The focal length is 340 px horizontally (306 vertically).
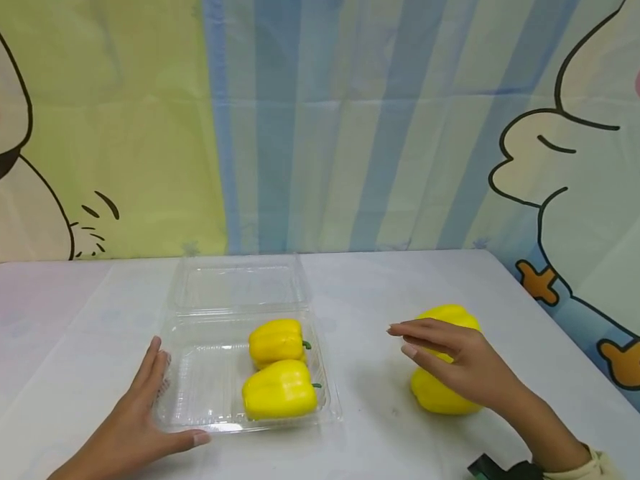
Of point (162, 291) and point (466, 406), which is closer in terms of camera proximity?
point (466, 406)

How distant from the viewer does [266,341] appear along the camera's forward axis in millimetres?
431

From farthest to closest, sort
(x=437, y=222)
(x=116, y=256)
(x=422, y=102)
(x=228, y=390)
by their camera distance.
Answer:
(x=437, y=222) → (x=116, y=256) → (x=422, y=102) → (x=228, y=390)

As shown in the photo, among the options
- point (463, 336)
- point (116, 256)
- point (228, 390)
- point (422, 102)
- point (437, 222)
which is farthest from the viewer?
point (437, 222)

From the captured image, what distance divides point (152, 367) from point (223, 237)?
0.308 m

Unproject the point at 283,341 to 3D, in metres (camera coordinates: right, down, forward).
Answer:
(-0.048, 0.147, 0.433)

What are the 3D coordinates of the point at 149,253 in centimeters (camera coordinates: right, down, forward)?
(-33.2, 2.9, 61.9)

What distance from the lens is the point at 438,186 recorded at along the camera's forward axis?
2.136 ft

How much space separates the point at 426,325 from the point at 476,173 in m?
0.382

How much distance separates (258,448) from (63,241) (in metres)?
0.506

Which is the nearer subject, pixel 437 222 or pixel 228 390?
pixel 228 390

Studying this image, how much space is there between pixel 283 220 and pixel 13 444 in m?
0.501

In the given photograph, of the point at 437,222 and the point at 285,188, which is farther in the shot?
the point at 437,222

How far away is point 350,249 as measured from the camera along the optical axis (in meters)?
0.702

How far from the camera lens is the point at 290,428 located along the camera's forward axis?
1.331 feet

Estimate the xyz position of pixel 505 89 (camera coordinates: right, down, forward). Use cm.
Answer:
(28.3, -25.8, 57.2)

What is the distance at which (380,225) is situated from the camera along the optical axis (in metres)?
0.679

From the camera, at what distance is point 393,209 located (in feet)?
2.165

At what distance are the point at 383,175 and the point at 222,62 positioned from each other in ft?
1.053

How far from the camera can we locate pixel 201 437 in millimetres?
334

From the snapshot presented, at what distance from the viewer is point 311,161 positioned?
54.1 cm

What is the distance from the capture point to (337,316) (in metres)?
0.563

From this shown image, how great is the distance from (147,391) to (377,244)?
50.8cm
